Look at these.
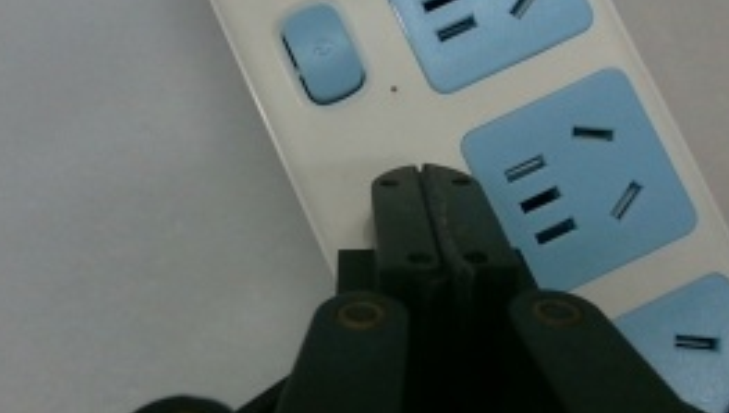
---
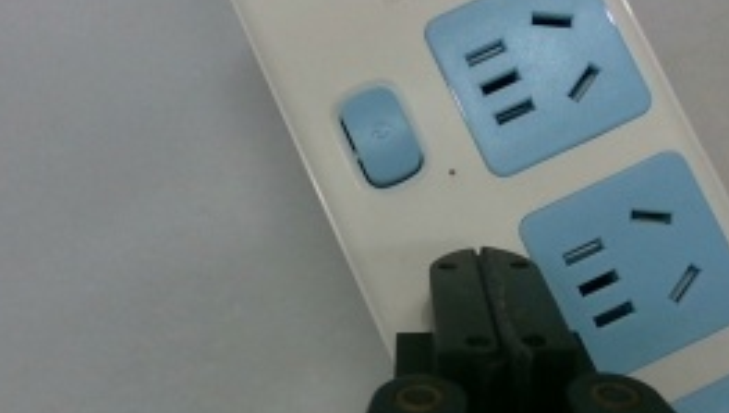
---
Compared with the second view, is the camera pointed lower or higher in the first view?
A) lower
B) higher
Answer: A)
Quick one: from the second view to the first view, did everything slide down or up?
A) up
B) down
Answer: A)
